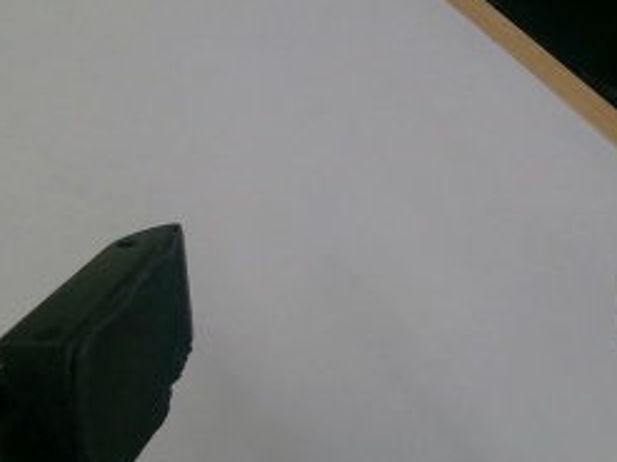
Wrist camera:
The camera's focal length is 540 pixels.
[request] Depth of pixel x=283, y=430 from the viewer?
[reply] Pixel x=283, y=430 sits about 19.2 centimeters away.
[request] Depth of pixel x=368, y=445 from the viewer?
[reply] Pixel x=368, y=445 sits about 19.6 centimeters away.
[request] Depth of pixel x=378, y=38 from the viewer?
[reply] Pixel x=378, y=38 sits about 36.9 centimeters away.
[request] Depth of pixel x=508, y=161 from the viewer?
[reply] Pixel x=508, y=161 sits about 32.8 centimeters away.
